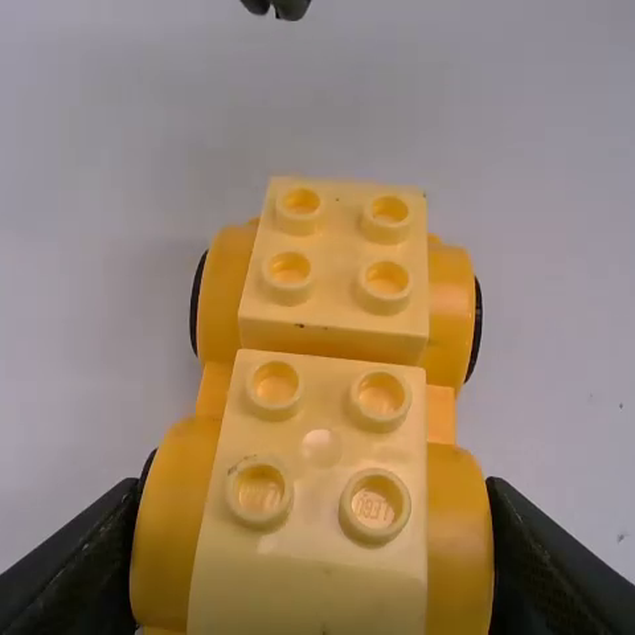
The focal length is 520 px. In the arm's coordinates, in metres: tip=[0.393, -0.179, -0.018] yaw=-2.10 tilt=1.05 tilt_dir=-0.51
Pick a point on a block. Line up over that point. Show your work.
Block: at (312, 539)
Going straight down, the gripper lands at: (305, 509)
Error right in the image ~ 0.002 m
Error up in the image ~ -0.010 m
Image right, in the arm's axes = (cos(yaw), sin(yaw)) = (cos(-2.10), sin(-2.10)) = (-0.505, -0.863)
Image up, in the arm's axes = (-sin(yaw), cos(yaw)) = (0.863, -0.505)
Move = error right * image right + error up * image up = 0.002 * (-0.505, -0.863) + (-0.010) * (0.863, -0.505) = (-0.010, 0.003) m
Target = tip + move = (0.393, -0.179) + (-0.010, 0.003) = (0.383, -0.176) m
Distance to move = sqrt((-0.010)**2 + 0.003**2) = 0.010 m
Lined up already (within 0.02 m)? 0.010 < 0.02, so yes
